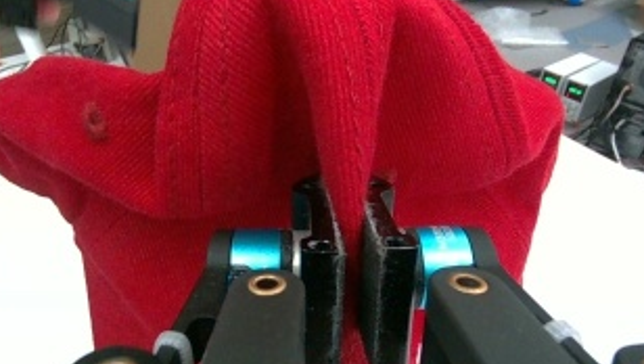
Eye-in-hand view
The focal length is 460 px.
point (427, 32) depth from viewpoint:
10 centimeters.
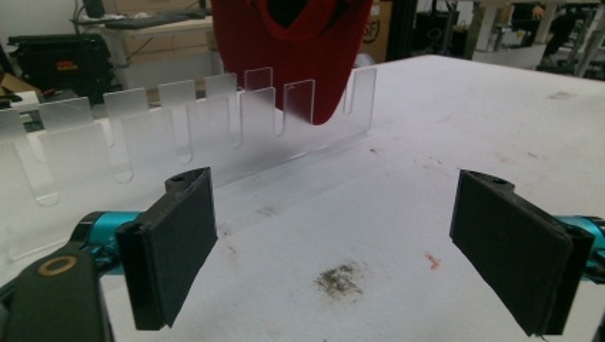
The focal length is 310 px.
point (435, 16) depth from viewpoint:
334 centimeters.
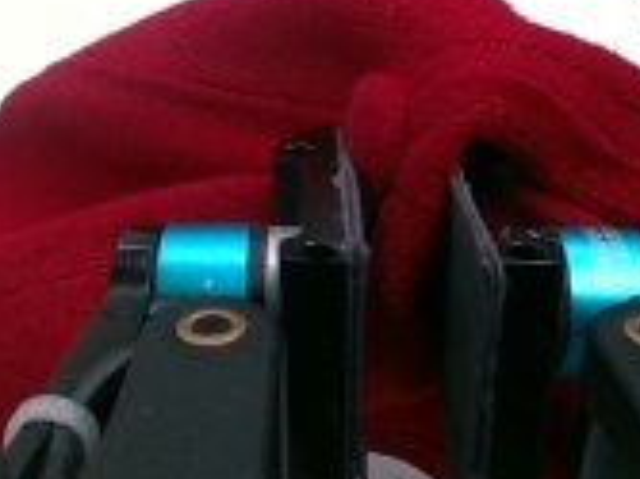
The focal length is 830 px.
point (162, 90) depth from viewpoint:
13 centimeters.
